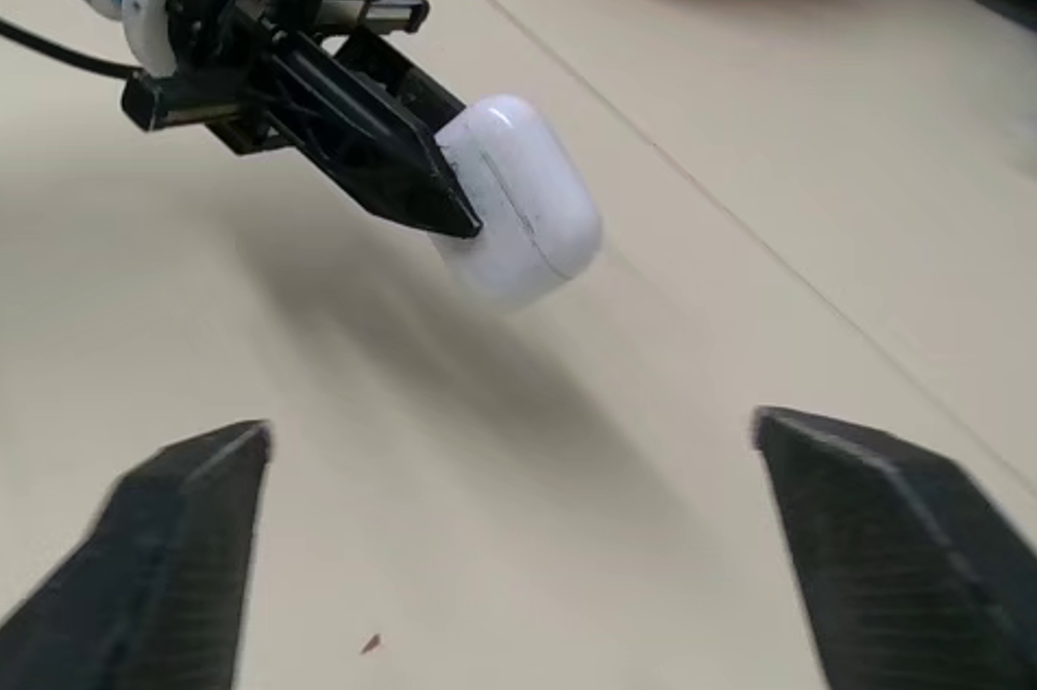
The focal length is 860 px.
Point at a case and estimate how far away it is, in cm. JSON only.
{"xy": [515, 203], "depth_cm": 22.8}
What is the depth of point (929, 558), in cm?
6.8
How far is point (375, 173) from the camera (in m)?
0.235
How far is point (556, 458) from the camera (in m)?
0.286
